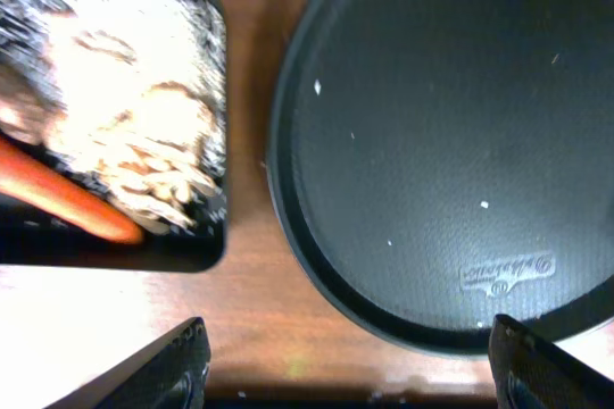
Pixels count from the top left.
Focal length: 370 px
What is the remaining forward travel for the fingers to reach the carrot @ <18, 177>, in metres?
Estimated 0.151 m.

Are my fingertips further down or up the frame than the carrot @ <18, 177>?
In the frame, the fingertips appear further down.

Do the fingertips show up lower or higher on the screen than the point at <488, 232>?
In the photo, the fingertips appear lower than the point at <488, 232>.

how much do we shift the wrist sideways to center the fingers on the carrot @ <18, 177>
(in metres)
I'd say 0.218 m left.

